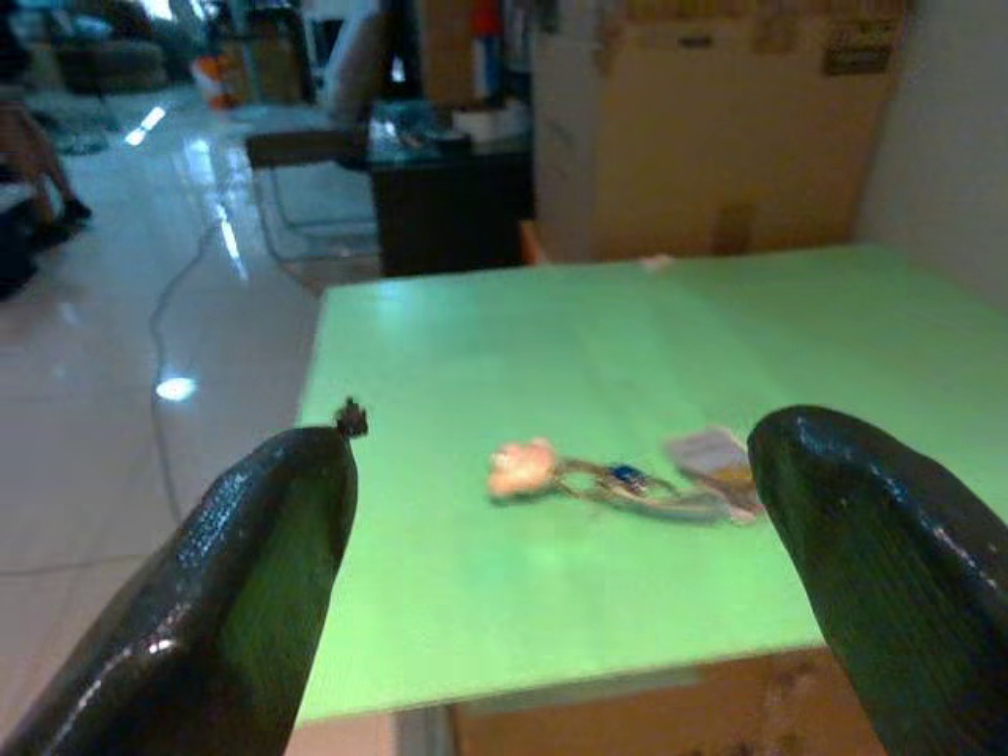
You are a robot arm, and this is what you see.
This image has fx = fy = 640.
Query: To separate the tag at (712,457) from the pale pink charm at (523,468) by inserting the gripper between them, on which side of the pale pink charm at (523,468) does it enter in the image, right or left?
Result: right
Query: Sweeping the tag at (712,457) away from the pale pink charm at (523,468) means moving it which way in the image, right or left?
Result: right
